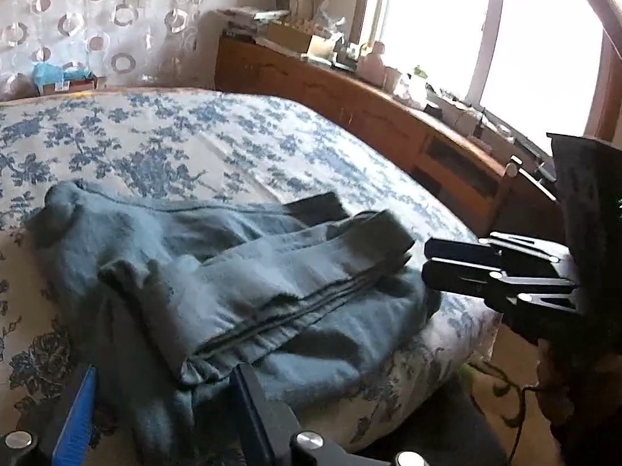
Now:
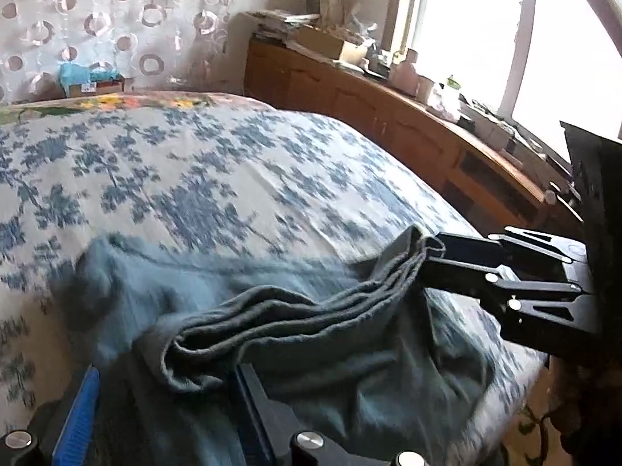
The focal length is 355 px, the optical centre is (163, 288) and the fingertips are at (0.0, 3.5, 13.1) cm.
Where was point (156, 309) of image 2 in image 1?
[112, 225]
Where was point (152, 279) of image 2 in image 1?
[109, 208]
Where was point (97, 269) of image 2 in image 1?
[63, 199]
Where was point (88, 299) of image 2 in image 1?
[54, 220]
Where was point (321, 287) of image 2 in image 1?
[259, 221]
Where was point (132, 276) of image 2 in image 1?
[92, 204]
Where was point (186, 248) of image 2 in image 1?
[140, 195]
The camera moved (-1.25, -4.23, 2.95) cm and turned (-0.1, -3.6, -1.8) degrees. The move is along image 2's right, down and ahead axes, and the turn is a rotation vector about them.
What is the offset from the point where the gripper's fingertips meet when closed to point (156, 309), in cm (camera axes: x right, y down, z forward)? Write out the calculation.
In image 1: (112, 225)
Lens distortion: small
Without the rotation = (112, 225) rotated by (0.1, 3.6, 1.8) degrees = (137, 224)
Parallax in y = 224 - 309 = -85 px
Pixels from centre = 224 - 288 = -64 px
Depth = (focal length · move down - pixels from centre · move ahead) / parallax = (355 · (-4.23) - (-64) · 2.95) / (-85) = (-1501.65 - (-188.8)) / (-85) = -1312.85 / (-85) = 15.4 cm
Right of the camera = (x - centre x) · depth / focal length = (156 - 163) · 15.4 / 355 = -0.3 cm
Down from the camera = (y - centre y) · depth / focal length = (309 - 288) · 15.4 / 355 = 0.9 cm
Offset = (right, down, depth) - fingertips = (-0.3, 0.9, 15.4) - (0.0, 3.5, 13.1) = (-0.3, -2.6, 2.3) cm
Is that point where the fingertips would close? no
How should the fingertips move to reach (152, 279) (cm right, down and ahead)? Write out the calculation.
In image 1: (109, 208)
Lens distortion: small
Without the rotation = (109, 208) rotated by (0.1, 3.6, 1.8) degrees = (134, 207)
Parallax in y = 207 - 279 = -72 px
Pixels from centre = 207 - 288 = -81 px
Depth = (focal length · move down - pixels from centre · move ahead) / parallax = (355 · (-4.23) - (-81) · 2.95) / (-72) = (-1501.65 - (-238.95)) / (-72) = -1262.7 / (-72) = 17.5 cm
Right of the camera = (x - centre x) · depth / focal length = (152 - 163) · 17.5 / 355 = -0.5 cm
Down from the camera = (y - centre y) · depth / focal length = (279 - 288) · 17.5 / 355 = -0.4 cm
Offset = (right, down, depth) - fingertips = (-0.5, -0.4, 17.5) - (0.0, 3.5, 13.1) = (-0.5, -3.9, 4.4) cm
Is that point where the fingertips would close? no
